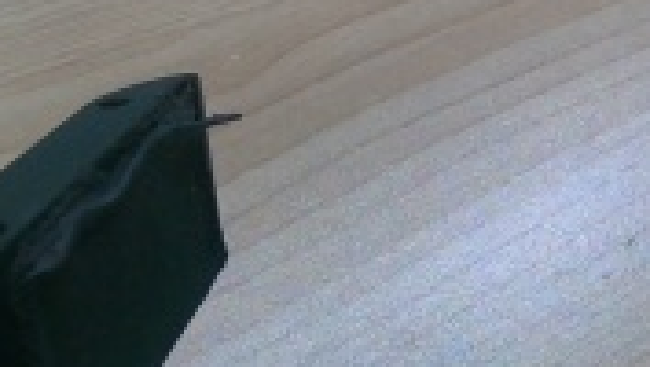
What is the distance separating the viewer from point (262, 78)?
0.580 ft

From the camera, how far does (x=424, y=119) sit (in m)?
0.17

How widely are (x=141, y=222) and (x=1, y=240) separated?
1.9 cm

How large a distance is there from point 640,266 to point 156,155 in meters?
0.10

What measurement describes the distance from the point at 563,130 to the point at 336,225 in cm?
5.4

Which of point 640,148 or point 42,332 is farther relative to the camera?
point 640,148

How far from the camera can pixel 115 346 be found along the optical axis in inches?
3.36

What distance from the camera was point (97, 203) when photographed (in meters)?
0.08

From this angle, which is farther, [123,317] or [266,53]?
[266,53]

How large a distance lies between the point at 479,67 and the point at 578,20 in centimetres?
3.0

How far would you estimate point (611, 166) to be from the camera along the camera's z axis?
16.4 centimetres

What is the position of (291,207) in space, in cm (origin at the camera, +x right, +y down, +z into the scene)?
(-0.6, 0.4, 16.1)

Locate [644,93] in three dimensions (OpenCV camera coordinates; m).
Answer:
(0.073, -0.021, 0.174)

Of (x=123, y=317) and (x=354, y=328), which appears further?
(x=354, y=328)

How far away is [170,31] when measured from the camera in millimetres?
184

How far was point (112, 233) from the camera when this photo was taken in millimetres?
83

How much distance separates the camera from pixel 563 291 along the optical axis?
150 millimetres

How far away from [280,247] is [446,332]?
0.04 m

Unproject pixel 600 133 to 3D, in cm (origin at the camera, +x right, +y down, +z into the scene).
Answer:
(6.1, -1.1, 16.8)

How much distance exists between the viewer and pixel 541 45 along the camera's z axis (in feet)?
0.59

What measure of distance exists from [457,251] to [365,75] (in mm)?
46
